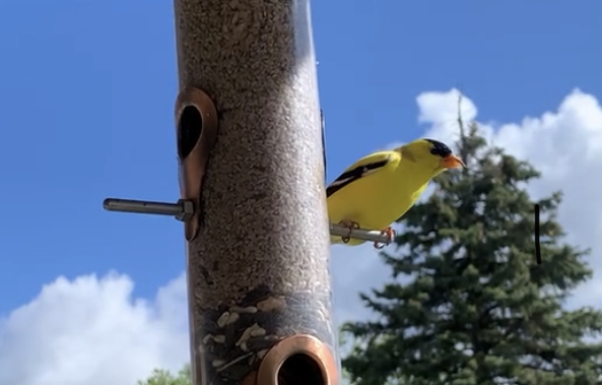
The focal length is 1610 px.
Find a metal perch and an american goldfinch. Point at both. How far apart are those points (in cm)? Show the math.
Metal perch: pixel (188, 210), depth: about 68.5 cm
American goldfinch: pixel (386, 186), depth: about 90.2 cm
Gap across the image: about 9.6 cm
Depth gap = 90.2 - 68.5 = 21.7 cm
Distance = sqrt(gap across the image^2 + depth gap^2) = sqrt(9.6^2 + 21.7^2) = 23.7 cm
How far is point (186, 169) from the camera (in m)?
0.699
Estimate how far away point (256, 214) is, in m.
0.673
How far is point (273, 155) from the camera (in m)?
0.686
